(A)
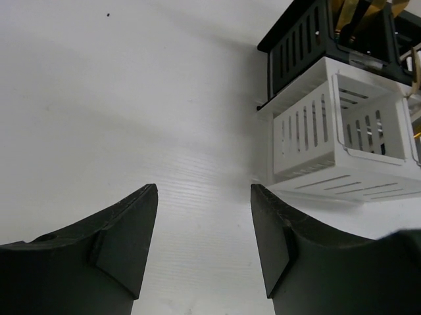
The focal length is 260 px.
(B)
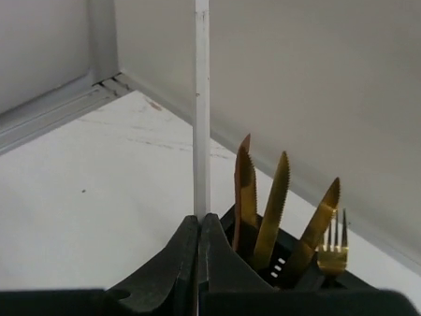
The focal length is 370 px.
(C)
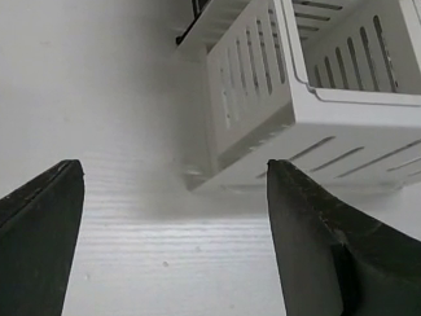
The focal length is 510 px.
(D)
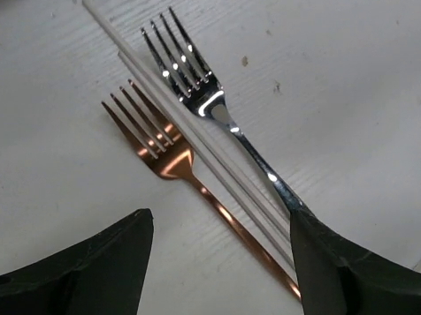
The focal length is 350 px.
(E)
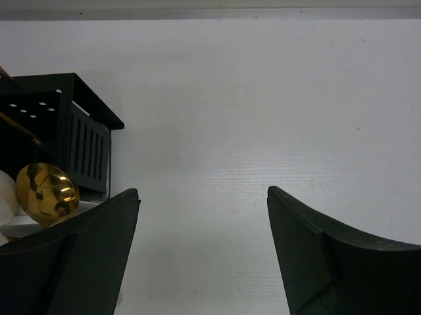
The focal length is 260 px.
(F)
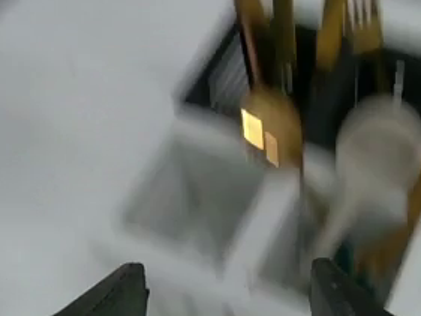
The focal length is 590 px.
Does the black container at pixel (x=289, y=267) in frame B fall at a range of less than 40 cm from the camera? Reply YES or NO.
YES.

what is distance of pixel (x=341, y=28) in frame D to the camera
23.4 cm.

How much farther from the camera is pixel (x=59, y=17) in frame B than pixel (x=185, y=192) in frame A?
37.1 cm.

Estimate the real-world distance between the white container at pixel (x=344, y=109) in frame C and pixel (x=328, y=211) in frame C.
15.1 cm.

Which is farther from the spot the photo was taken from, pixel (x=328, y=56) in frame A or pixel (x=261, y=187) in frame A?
Pixel (x=328, y=56) in frame A.

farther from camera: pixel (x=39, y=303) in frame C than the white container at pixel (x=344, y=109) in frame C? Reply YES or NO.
NO.

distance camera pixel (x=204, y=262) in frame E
30.5 cm.

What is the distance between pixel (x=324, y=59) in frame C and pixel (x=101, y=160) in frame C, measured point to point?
16.4 cm.

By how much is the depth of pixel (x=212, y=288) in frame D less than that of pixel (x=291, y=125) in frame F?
14.1 cm.

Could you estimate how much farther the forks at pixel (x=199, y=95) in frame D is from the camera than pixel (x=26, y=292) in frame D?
14.4 cm.

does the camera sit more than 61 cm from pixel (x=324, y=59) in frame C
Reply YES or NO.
NO.

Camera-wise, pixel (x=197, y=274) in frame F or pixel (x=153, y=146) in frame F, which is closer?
Pixel (x=197, y=274) in frame F.

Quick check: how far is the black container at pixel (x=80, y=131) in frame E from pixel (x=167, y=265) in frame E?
17.8 cm.

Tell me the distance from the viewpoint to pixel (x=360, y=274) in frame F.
35.7 cm.

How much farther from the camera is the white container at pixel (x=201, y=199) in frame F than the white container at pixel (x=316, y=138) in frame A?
19.2 cm.

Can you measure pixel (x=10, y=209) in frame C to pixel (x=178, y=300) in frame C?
22.9 cm.

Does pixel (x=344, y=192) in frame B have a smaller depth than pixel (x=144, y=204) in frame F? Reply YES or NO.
NO.

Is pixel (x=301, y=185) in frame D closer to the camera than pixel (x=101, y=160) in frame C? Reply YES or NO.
YES.

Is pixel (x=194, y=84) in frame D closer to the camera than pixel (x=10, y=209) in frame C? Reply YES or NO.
NO.

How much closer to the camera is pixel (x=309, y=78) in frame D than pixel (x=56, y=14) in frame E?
15.8 cm.

